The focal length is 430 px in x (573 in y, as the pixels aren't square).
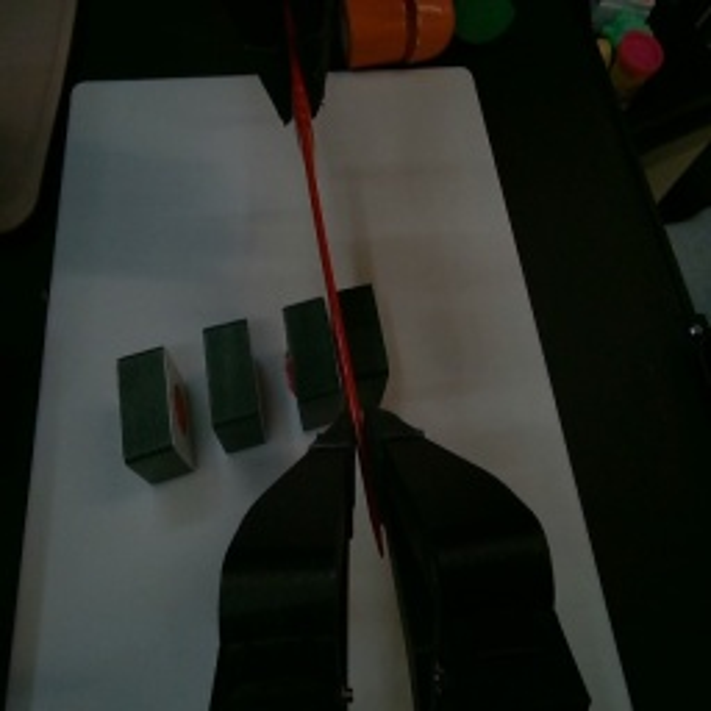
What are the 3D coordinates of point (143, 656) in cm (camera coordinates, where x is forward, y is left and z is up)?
(15.8, 8.0, -8.4)

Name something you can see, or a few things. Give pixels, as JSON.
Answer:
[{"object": "knife", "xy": [323, 251]}]

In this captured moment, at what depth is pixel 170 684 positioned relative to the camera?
15.6cm

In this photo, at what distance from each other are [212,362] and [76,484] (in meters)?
0.075

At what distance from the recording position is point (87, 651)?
15.8cm

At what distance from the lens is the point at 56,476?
6.97 inches

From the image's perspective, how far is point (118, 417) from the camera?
0.186m

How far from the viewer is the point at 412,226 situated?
229 mm

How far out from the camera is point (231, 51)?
10.36 inches

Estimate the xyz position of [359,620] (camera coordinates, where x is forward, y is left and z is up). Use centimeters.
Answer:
(16.6, -0.1, -7.7)

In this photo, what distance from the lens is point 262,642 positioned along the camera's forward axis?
0.227 feet

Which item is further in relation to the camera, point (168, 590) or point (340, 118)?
point (340, 118)

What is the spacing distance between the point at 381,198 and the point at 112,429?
6.16 inches

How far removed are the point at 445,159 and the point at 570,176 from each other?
0.074 metres

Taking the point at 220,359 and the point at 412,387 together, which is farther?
the point at 412,387

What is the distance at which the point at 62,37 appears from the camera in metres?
0.248

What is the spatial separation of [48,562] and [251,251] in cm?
13.2

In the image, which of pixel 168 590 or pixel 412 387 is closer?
pixel 168 590
